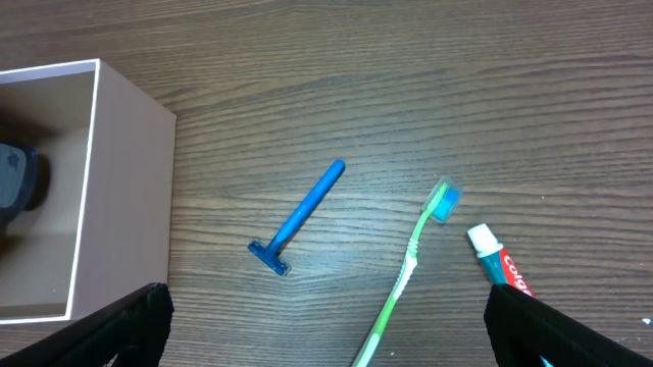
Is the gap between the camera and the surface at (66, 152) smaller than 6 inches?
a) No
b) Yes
a) No
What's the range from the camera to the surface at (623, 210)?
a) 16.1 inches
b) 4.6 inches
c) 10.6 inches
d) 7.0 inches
c) 10.6 inches
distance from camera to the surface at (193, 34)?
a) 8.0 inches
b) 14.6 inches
b) 14.6 inches
